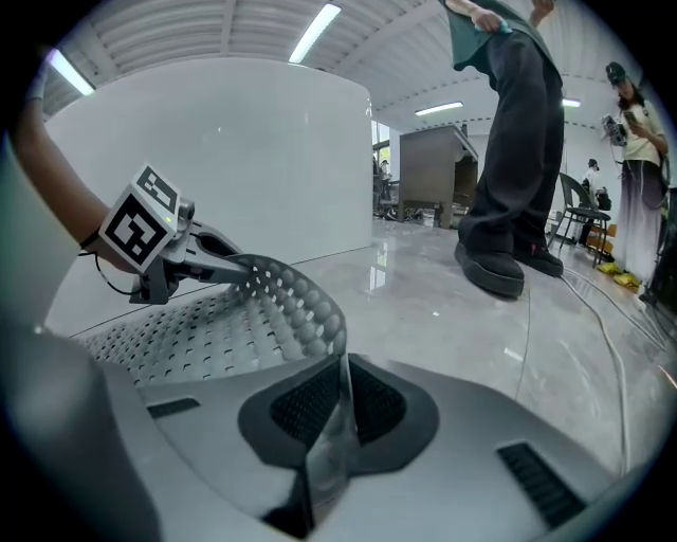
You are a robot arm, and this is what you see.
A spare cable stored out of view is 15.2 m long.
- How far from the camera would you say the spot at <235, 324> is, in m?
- I'd estimate 0.201 m.
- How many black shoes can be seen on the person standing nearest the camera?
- There are two black shoes on that person.
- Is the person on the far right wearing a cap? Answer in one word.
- Yes
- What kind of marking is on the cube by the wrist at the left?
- The cube has black and white square marker patterns on its faces.
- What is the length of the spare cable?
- The spare cable is 15.2 m long.
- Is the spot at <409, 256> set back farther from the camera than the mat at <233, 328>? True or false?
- True.
